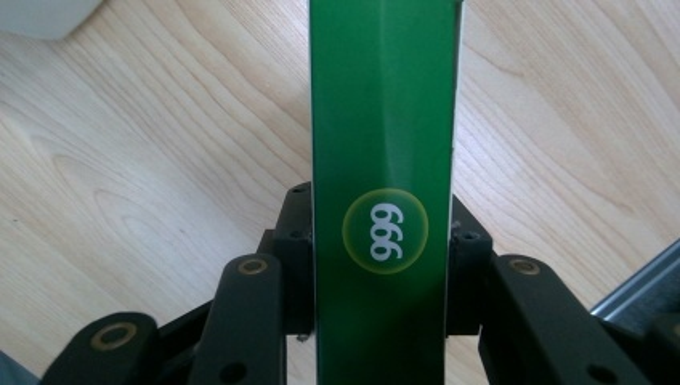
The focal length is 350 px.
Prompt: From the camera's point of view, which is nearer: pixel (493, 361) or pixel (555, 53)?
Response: pixel (493, 361)

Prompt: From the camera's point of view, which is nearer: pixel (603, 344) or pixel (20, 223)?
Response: pixel (603, 344)

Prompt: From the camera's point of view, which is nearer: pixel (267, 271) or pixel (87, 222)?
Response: pixel (267, 271)

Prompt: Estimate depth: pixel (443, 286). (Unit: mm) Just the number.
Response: 76

